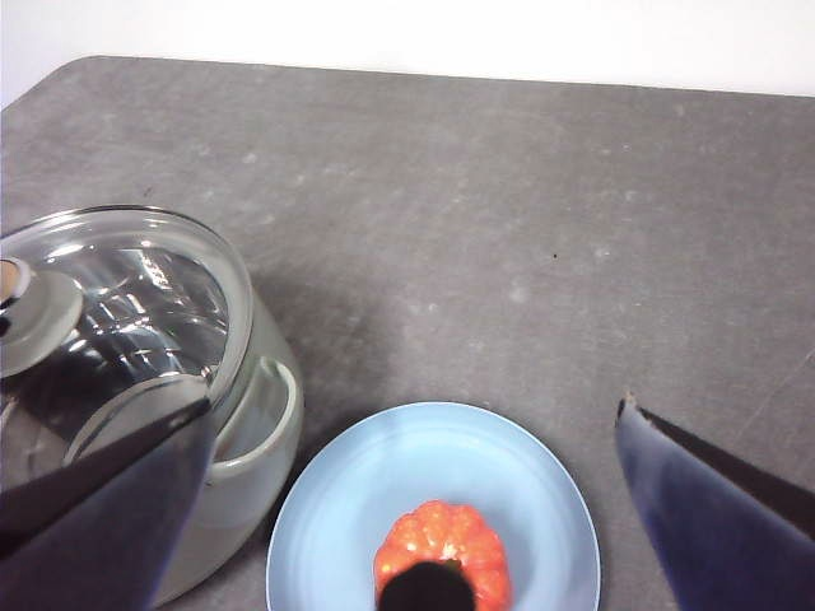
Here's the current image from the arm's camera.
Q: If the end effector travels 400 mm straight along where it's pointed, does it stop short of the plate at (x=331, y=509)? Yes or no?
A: No.
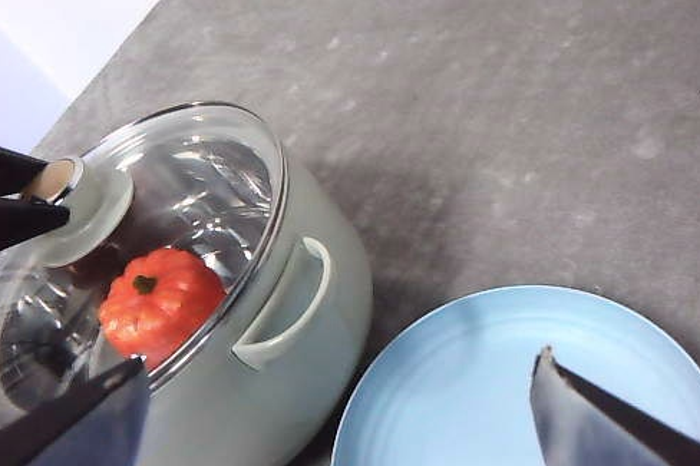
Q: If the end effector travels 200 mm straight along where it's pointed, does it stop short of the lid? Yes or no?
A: Yes.
